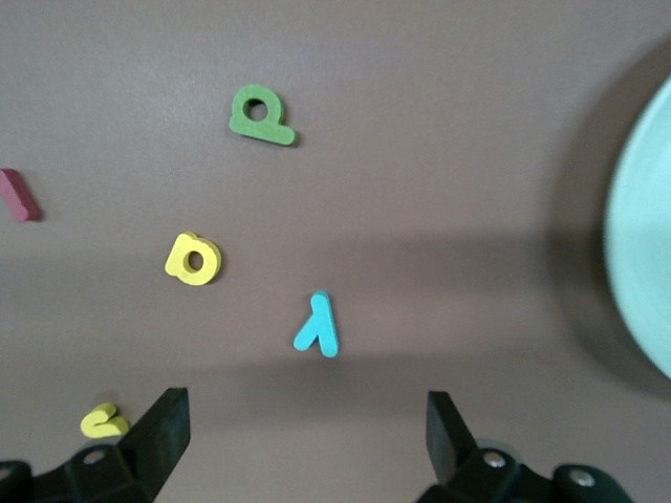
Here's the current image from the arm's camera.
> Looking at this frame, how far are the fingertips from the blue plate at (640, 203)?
17.6 centimetres.
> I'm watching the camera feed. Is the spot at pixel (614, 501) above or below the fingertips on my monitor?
Below.
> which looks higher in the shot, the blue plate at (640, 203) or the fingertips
The blue plate at (640, 203).
